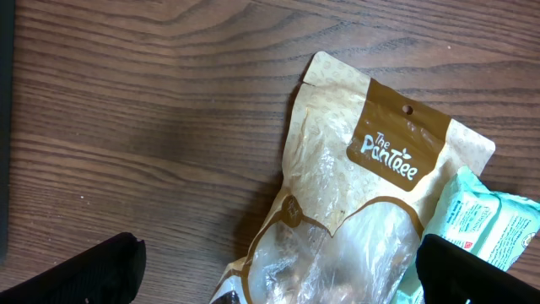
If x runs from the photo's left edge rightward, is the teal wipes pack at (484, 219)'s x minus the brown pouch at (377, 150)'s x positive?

yes

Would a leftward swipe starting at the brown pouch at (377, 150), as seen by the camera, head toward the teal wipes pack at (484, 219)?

no

